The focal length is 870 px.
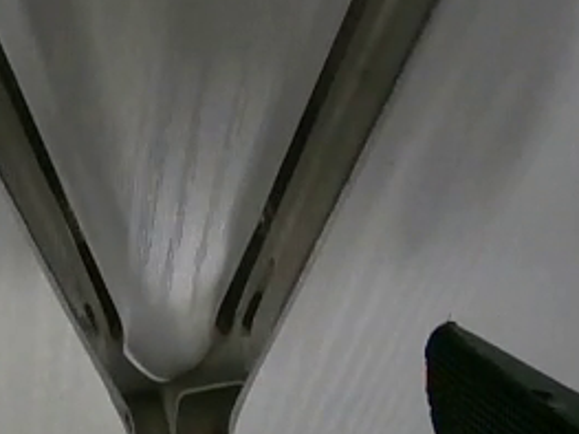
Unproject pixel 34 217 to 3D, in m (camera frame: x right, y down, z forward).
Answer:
(-0.041, 0.000, 0.134)

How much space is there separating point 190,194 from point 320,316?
4.2cm

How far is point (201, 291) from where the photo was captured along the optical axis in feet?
0.539

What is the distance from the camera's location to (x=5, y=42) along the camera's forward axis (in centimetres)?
12.2

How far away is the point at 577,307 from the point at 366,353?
0.139 ft

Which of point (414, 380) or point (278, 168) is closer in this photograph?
point (278, 168)

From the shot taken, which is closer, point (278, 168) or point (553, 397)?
point (553, 397)

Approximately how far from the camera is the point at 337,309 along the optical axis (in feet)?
0.564

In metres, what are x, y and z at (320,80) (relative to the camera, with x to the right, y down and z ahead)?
(0.004, -0.021, 0.132)

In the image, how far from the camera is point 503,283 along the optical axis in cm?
17.1

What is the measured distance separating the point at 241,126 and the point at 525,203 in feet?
0.176

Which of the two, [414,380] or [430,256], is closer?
[430,256]

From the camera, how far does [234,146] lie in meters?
0.140

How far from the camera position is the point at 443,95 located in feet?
0.452

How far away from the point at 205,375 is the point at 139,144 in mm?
62

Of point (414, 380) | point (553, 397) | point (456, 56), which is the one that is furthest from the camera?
point (414, 380)

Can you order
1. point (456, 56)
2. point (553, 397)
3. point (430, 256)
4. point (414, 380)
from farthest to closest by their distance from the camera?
point (414, 380)
point (430, 256)
point (456, 56)
point (553, 397)

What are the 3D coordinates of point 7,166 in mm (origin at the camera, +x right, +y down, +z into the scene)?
(-43, -8, 127)

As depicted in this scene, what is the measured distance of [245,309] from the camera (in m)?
0.164

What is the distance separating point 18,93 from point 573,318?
11.9 cm

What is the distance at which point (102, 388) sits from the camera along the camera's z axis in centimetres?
18.3

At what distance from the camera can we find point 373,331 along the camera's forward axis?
0.178m

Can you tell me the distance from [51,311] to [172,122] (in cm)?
5.2
